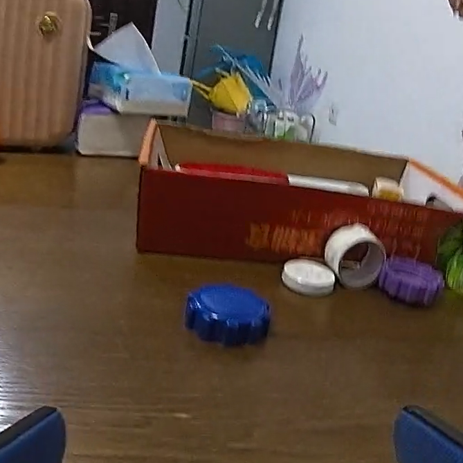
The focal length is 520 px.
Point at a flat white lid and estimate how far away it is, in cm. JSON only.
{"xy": [308, 276], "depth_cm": 38.9}
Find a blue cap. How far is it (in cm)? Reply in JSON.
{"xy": [227, 312], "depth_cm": 30.5}
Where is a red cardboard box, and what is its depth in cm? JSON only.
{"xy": [302, 231], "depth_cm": 41.2}
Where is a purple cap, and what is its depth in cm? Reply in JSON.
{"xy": [410, 283], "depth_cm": 38.3}
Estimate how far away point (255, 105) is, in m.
2.514
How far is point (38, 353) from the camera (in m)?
0.268
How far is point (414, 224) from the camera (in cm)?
41.8
